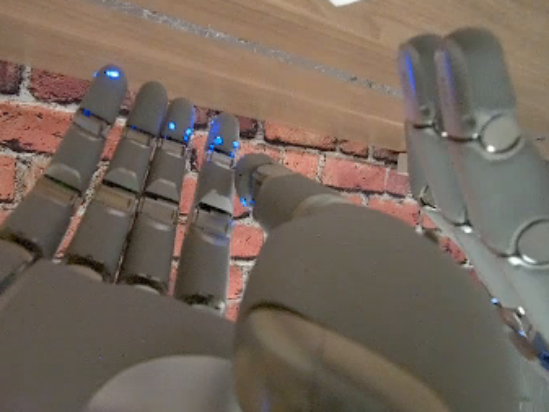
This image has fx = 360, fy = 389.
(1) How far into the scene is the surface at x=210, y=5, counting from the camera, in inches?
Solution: roughly 10.5 inches
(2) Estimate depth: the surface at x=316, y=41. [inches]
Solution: roughly 12.8 inches
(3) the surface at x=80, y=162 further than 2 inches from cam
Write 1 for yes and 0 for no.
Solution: 1
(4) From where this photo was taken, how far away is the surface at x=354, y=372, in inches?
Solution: roughly 1.9 inches
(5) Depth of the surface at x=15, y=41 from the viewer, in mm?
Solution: roughly 346 millimetres
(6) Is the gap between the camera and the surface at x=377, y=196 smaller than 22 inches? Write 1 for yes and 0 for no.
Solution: 0
